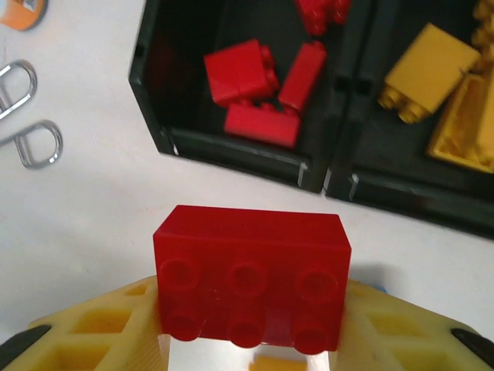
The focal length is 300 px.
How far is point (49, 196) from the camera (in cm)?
28.8
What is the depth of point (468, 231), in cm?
16.9
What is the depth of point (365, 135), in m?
0.21
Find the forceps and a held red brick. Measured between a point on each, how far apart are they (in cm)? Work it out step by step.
Forceps: at (31, 131), depth ~ 29.0 cm
Held red brick: at (251, 270), depth ~ 7.4 cm
Offset across the image ~ 22.1 cm
Depth offset = 29.0 - 7.4 = 21.6 cm
Distance = sqrt(offset across the image**2 + depth offset**2) = sqrt(22.1**2 + 21.6**2) = 30.9 cm
